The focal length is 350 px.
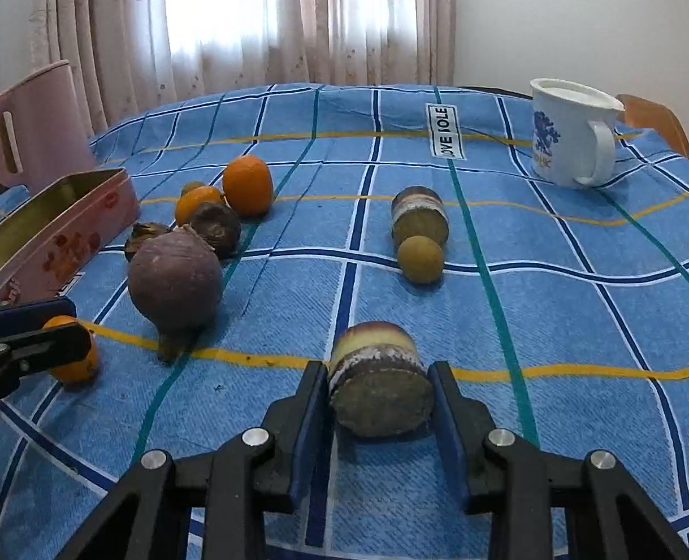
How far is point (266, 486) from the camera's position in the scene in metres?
0.066

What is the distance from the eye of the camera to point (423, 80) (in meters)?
1.933

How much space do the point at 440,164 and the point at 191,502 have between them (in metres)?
0.332

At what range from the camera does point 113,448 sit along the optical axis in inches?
4.36

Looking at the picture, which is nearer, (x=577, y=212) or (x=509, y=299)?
(x=509, y=299)

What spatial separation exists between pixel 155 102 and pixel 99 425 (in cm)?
121.5

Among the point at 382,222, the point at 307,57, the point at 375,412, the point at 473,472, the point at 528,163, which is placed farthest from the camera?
the point at 307,57

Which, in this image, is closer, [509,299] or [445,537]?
[445,537]

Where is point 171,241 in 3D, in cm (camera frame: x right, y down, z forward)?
(-8.2, -1.8, 14.8)

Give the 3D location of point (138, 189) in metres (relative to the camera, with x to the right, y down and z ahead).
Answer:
(-0.238, -0.102, 0.338)

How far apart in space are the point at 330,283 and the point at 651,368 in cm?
17.7

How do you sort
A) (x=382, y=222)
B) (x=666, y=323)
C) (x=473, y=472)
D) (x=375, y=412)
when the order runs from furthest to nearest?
(x=382, y=222) → (x=666, y=323) → (x=375, y=412) → (x=473, y=472)

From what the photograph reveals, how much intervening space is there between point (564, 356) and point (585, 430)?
0.130 feet

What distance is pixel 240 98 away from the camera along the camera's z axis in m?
0.433

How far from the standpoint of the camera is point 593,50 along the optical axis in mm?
1397

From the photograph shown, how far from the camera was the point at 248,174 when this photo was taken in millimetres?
236

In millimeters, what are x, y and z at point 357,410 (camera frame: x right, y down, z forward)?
(4, 42, 107)

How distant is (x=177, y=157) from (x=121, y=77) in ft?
2.767

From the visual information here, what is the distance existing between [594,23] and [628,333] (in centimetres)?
242.7

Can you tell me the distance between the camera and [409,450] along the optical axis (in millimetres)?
110

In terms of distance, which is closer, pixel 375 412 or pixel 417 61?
pixel 375 412

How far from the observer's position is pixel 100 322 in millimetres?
174

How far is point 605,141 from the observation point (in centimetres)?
21.5
